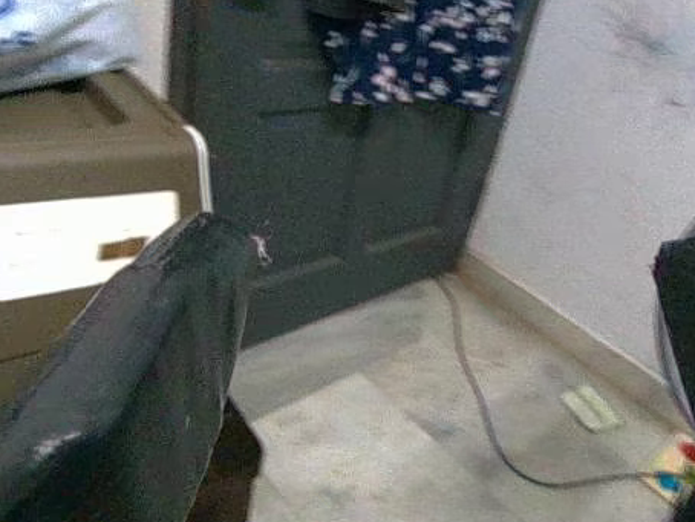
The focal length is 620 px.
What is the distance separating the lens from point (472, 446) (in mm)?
1122

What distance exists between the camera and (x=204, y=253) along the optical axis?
8.3 centimetres

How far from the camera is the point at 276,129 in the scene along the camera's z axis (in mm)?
1017

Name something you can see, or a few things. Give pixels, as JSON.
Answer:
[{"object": "cable", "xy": [486, 414]}, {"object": "dark door", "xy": [360, 167]}]

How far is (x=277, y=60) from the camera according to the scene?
37.65 inches

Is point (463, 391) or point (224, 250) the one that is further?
point (463, 391)

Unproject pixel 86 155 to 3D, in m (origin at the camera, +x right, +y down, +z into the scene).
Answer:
(-0.147, -0.060, 0.362)

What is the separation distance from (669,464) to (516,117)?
2.561 feet

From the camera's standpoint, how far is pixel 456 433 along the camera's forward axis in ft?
3.739

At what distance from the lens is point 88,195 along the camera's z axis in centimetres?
36.2

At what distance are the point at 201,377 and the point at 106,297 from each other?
0.015 metres

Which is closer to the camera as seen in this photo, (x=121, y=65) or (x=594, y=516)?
(x=121, y=65)

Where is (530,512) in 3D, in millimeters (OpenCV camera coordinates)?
(303, 413, 1026)

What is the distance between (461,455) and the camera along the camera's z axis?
1.102 meters

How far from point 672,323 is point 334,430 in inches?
41.43

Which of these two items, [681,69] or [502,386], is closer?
[681,69]

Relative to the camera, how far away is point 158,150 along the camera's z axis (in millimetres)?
386

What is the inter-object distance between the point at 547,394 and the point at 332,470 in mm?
490
